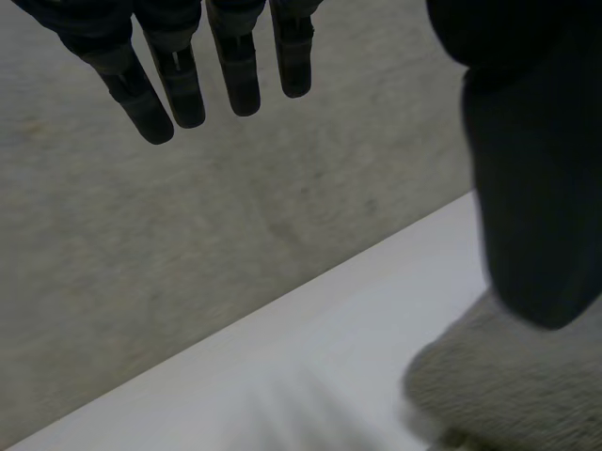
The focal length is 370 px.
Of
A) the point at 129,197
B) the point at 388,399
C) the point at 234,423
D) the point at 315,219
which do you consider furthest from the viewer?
the point at 315,219

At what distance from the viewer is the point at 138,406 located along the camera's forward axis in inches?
18.28

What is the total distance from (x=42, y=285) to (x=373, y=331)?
481 mm

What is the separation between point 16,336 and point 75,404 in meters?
0.132

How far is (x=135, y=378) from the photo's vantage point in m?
0.573

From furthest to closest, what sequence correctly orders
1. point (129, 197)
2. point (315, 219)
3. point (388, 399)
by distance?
point (315, 219) > point (129, 197) > point (388, 399)

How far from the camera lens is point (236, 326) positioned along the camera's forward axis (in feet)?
1.974

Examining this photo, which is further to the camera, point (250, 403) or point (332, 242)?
point (332, 242)

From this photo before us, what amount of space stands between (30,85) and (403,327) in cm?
60.4

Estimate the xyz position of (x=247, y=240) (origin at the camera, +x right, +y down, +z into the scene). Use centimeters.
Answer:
(-9.3, 2.0, 63.8)

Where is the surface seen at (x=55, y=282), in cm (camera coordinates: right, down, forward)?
(-36.6, 8.0, 54.3)

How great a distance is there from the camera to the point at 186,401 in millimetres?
421

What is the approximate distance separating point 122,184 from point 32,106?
16.2 centimetres

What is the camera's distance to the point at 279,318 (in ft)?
1.813

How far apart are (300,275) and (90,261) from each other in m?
0.339

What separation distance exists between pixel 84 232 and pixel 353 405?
473 mm

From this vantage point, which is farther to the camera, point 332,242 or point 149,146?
point 332,242

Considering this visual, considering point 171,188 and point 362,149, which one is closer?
point 171,188

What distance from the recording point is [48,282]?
0.541 metres

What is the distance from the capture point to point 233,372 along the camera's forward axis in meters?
0.440

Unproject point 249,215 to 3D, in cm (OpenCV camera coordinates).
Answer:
(-9.0, -2.2, 63.9)

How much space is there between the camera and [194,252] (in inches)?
23.95

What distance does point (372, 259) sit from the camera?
0.633 metres
